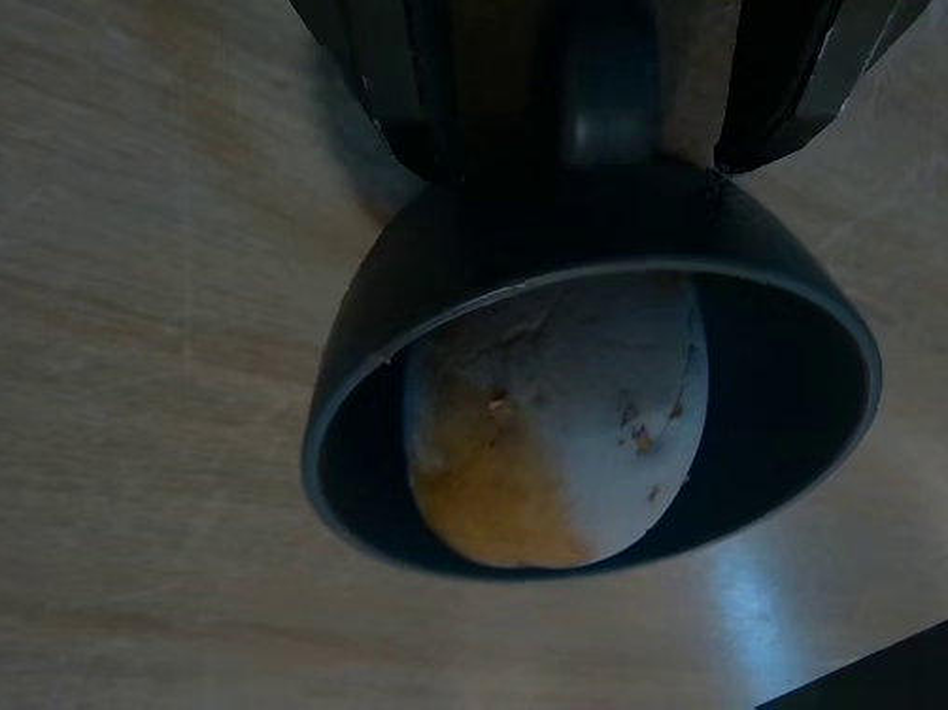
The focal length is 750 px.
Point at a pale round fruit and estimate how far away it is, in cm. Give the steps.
Position in the image: (556, 403)
Opposite edges: (407, 449), (706, 403)
Size in the image = √((706 − 407)² + (449 − 403)²) = 303 px
Physical size ≈ 5.2 cm
Depth = focal length × physical size / size in the image = 750 × 5.2 / 303 = 12.9 cm
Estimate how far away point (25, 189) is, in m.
0.137
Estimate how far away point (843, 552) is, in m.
0.337
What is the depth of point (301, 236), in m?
0.154
